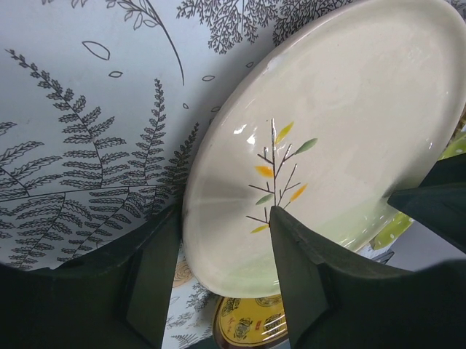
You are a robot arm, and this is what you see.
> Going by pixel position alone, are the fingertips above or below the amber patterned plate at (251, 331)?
The fingertips appear above the amber patterned plate at (251, 331) in the 2D image.
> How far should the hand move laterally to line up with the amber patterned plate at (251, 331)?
Close to 0.025 m to the right.
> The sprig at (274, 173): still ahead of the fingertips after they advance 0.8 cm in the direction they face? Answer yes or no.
Yes.
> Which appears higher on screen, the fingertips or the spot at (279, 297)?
The fingertips are higher in the picture.
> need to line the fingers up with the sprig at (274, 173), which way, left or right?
Right, that's it.
